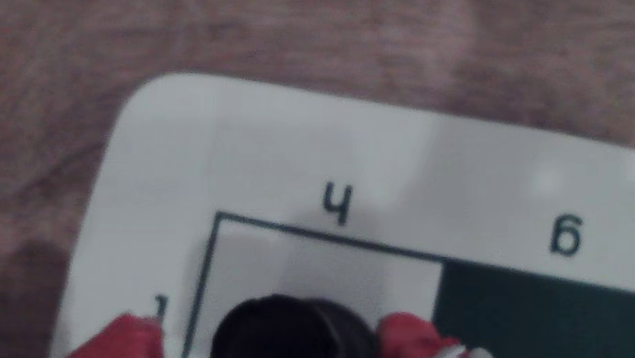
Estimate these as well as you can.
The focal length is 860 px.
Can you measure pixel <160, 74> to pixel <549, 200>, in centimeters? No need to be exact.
I get 7 centimeters.
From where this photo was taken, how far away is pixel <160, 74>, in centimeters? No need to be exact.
Depth: 15 centimeters.
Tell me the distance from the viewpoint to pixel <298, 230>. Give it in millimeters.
It's about 137 millimeters away.
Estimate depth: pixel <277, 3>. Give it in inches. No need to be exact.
Pixel <277, 3> sits about 6 inches away.
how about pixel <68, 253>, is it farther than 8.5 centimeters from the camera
Yes.
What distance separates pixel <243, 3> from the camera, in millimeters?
Roughly 150 millimeters.
